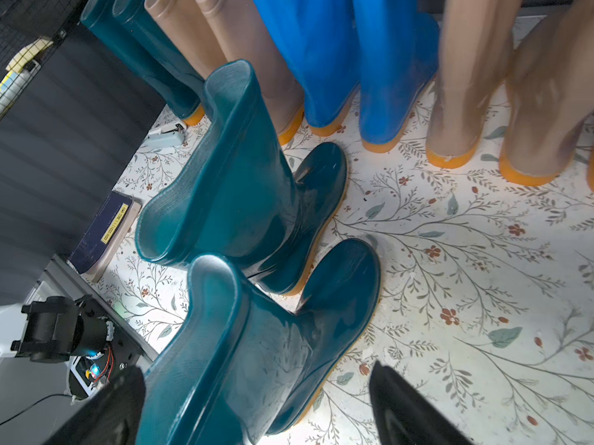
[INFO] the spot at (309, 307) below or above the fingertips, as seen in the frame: above
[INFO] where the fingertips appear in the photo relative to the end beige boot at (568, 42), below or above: below
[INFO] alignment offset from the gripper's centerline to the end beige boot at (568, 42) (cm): right: 24 / up: 11
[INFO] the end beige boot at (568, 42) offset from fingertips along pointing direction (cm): 19
